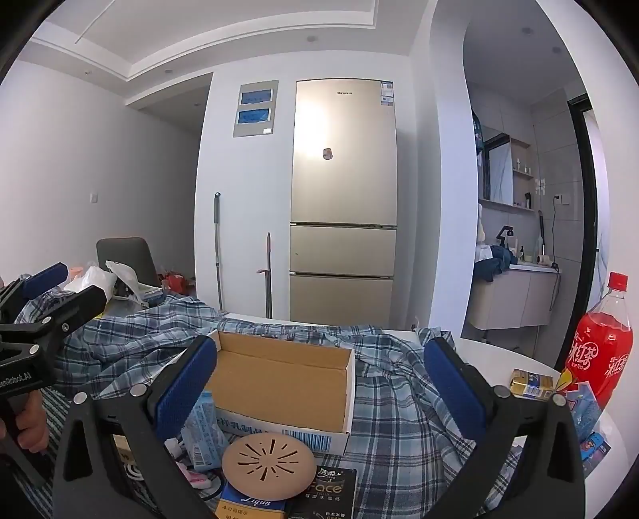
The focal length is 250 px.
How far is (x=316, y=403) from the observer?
291 mm

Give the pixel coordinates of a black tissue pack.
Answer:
[332, 491]

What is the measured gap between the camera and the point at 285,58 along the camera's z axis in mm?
1489

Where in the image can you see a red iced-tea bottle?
[603,351]

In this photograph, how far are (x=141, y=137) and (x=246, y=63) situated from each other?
166.6cm

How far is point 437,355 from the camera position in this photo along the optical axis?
91 millimetres

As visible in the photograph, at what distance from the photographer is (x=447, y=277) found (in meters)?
1.223

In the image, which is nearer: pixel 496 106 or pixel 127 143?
pixel 496 106

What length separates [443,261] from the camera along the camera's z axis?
1212 millimetres

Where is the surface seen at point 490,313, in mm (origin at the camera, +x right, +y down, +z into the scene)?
(1048, 286, 1209)

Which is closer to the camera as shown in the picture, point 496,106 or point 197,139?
point 496,106

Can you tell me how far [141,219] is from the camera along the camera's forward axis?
2380mm

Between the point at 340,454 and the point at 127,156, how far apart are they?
3218 millimetres

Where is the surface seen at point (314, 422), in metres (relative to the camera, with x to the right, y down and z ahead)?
(-0.005, 0.188, 0.253)

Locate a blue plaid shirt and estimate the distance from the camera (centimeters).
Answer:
(399, 399), 29.4 centimeters

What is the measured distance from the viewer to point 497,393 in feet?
0.190

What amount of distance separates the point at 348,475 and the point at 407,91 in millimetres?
2129

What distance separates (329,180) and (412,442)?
1.124 metres

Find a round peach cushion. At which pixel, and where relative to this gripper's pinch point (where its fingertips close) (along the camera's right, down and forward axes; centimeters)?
[268,465], offset (-4.4, 13.3, 2.5)

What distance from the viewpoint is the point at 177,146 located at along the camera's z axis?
109.63 inches

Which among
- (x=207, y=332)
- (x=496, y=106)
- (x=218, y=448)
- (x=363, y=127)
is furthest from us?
(x=496, y=106)

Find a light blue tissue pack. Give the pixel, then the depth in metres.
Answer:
(204, 431), 0.166 metres
